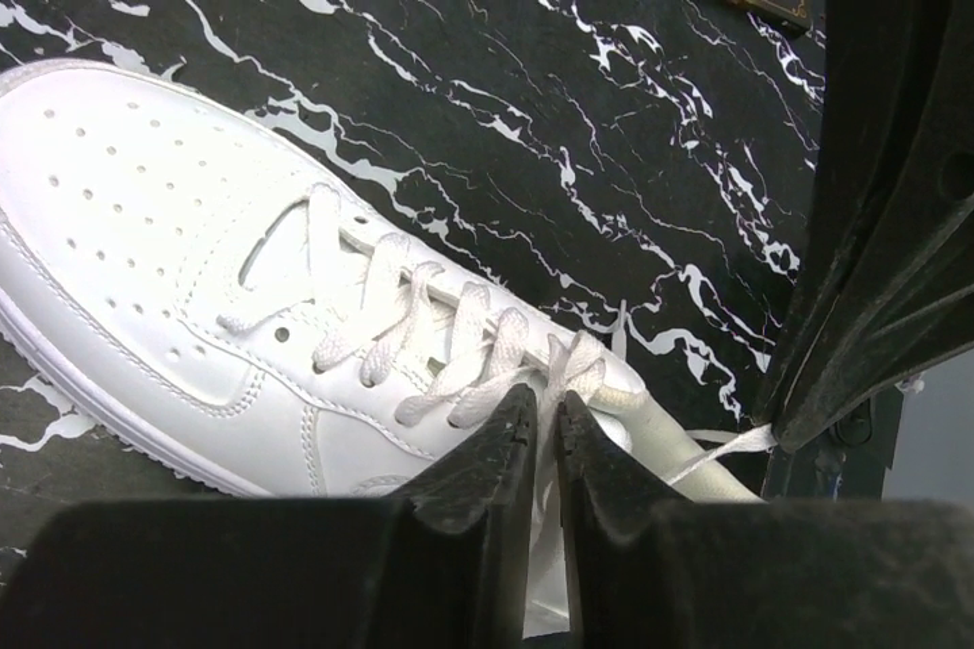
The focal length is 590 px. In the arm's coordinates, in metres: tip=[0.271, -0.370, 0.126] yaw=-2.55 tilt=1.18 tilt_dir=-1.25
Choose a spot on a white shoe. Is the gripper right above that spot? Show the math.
White shoe: at (295, 357)
Spot straight below the gripper: (400, 421)
Offset right in the picture ≈ -0.054 m
Offset up in the picture ≈ 0.011 m
Picture right, in the arm's axes = (cos(yaw), sin(yaw)) = (cos(-2.55), sin(-2.55)) = (-0.830, -0.558)
Picture up, in the arm's axes = (-sin(yaw), cos(yaw)) = (0.558, -0.830)
Move = offset right * picture right + offset up * picture up = -0.054 * (-0.830, -0.558) + 0.011 * (0.558, -0.830) = (0.051, 0.021) m
Target = tip + move = (0.271, -0.370) + (0.051, 0.021) = (0.322, -0.349) m
Length of the move = sqrt(0.051^2 + 0.021^2) = 0.055 m
Lined up (within 0.02 m)? 0.055 >= 0.02, so no
